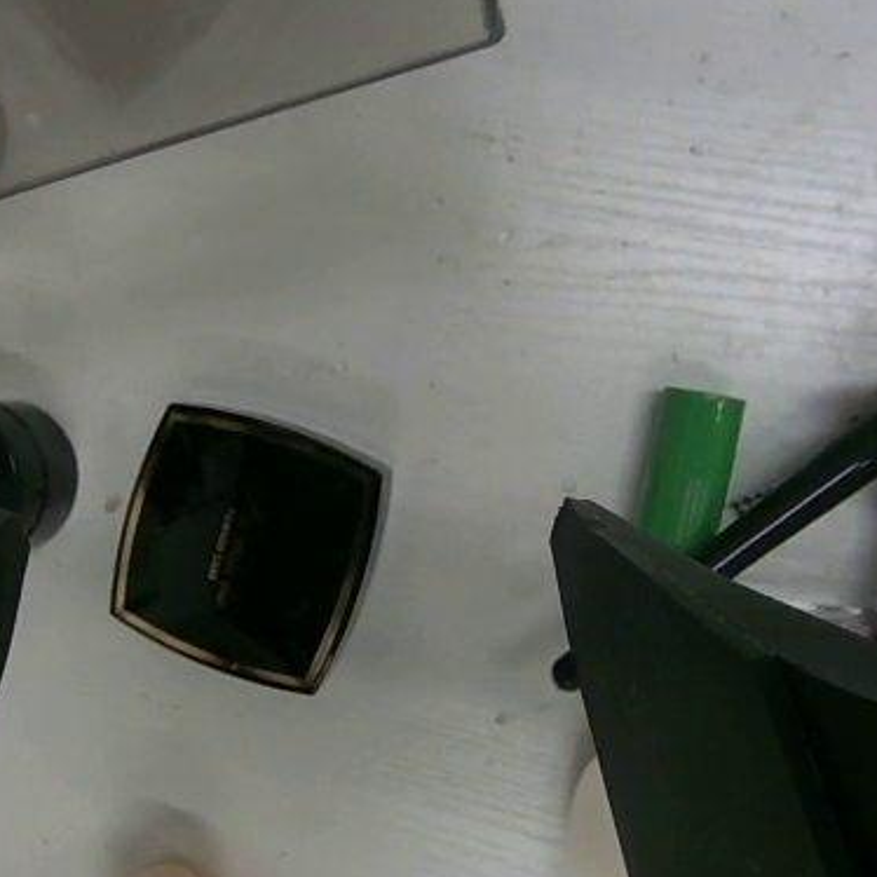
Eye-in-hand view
Excluding the object nearer the right edge of the view, which one remains, the green tube at column 697, row 432 or the black square compact at column 249, row 533?
The black square compact.
The gripper is over the black square compact at column 249, row 533 and must go to the green tube at column 697, row 432. Which way across the image should it move, left or right?
Right.
